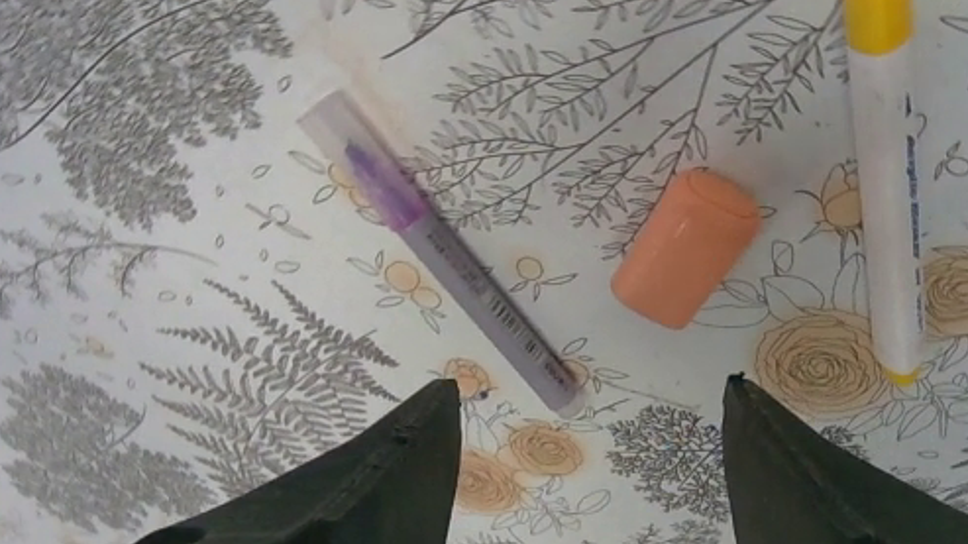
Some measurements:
- When pixel columns are numbered from the left, which object has the smaller column index, the orange cap at (705, 218) or the purple pen at (338, 126)?
- the purple pen
- From the camera's view, which side of the purple pen at (338, 126) should you push, left or right, to slide it away from the orange cap at (705, 218)?
- right
- In a y-up frame laid over the photo, is the y component of the offset vector from the orange cap at (705, 218) toward the purple pen at (338, 126) negative or positive?
- positive
